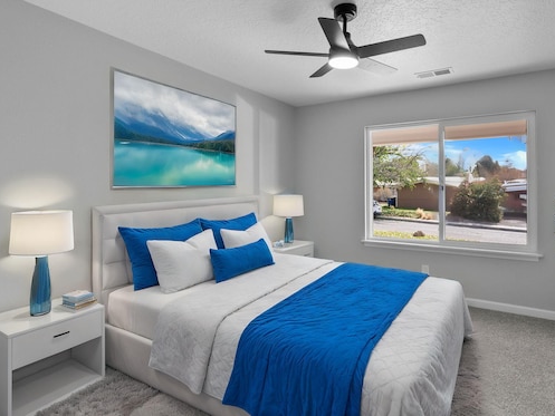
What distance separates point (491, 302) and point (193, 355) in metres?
3.27

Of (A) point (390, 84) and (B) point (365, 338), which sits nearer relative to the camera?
(B) point (365, 338)

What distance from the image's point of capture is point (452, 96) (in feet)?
12.5

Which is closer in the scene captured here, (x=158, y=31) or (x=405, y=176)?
(x=158, y=31)

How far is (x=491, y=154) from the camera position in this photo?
3725mm

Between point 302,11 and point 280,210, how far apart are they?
249cm

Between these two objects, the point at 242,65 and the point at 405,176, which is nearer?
the point at 242,65

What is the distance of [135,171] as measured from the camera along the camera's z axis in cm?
308

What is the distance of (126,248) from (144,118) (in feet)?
3.74

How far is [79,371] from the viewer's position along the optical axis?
2535 millimetres

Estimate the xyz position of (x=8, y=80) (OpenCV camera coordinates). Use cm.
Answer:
(-172, -82, 235)

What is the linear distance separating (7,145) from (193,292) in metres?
1.52

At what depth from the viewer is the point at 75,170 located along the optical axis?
106 inches

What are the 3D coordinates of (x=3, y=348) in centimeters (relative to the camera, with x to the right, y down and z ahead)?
(-150, 78, 203)

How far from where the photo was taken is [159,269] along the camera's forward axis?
2.63m

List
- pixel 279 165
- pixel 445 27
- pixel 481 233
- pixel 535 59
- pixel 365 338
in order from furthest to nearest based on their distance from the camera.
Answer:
pixel 279 165 > pixel 481 233 > pixel 535 59 > pixel 445 27 > pixel 365 338

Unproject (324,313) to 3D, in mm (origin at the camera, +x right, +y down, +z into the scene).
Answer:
(282, 632, 2043)

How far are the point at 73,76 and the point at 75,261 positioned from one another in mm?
1374

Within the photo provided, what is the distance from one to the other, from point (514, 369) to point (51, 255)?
3.44 meters

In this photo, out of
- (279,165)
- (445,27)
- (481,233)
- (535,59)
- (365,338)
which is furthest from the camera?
(279,165)

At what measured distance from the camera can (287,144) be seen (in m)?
4.94

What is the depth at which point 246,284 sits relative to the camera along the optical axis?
2624mm

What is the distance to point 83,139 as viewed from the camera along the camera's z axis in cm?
275
